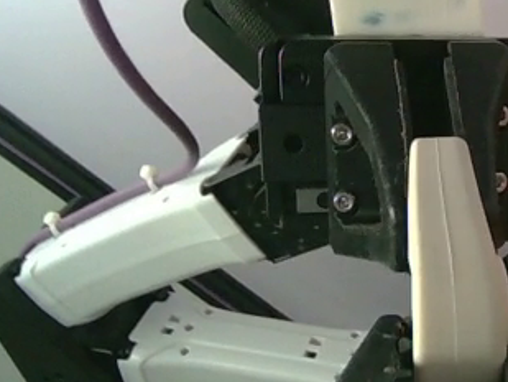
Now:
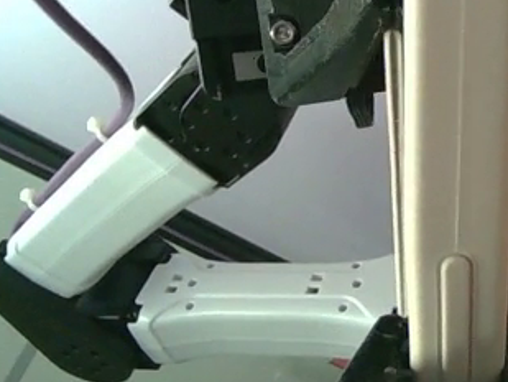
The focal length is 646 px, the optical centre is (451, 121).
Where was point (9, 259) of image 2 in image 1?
[20, 280]
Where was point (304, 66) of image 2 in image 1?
moved
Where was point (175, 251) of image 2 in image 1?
[172, 289]
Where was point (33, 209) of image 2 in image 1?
[55, 234]
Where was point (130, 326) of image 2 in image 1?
[120, 363]
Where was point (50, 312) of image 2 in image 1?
[45, 337]
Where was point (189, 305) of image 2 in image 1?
[184, 350]
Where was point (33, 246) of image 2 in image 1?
[51, 272]
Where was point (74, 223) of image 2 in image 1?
[97, 256]
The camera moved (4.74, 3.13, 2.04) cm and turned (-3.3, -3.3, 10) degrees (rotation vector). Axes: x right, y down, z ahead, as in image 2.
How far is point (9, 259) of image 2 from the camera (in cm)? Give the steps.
Match in image 1: (20, 280)
Lens distortion: too large to triangulate
Depth ≈ 39.1 cm
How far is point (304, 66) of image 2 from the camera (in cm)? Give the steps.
Match in image 1: it moved, so can't triangulate
Depth ≈ 15.6 cm
